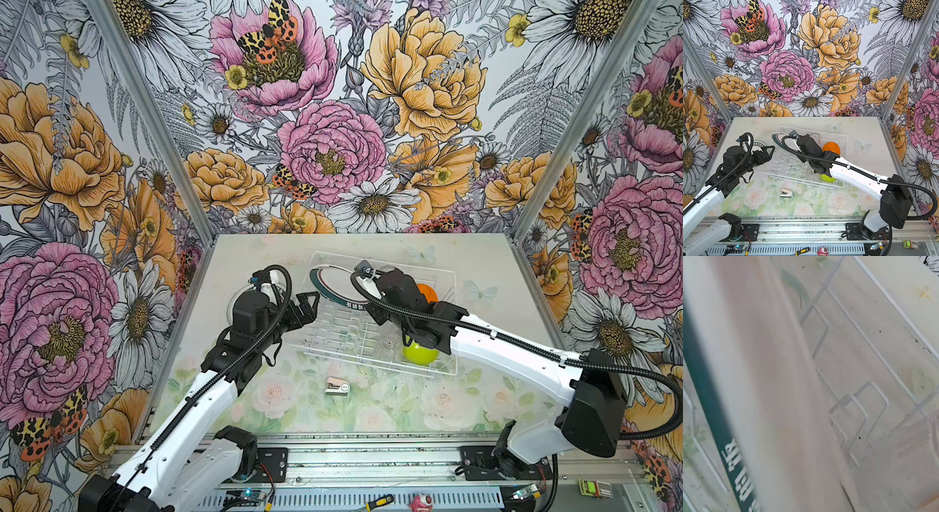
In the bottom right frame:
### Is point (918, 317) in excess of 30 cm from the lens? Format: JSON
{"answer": true}

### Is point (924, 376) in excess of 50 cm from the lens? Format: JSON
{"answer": false}

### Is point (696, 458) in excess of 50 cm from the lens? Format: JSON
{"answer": false}

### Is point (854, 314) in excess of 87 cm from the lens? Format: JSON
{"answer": false}

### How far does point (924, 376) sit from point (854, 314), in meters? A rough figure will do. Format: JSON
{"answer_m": 0.11}

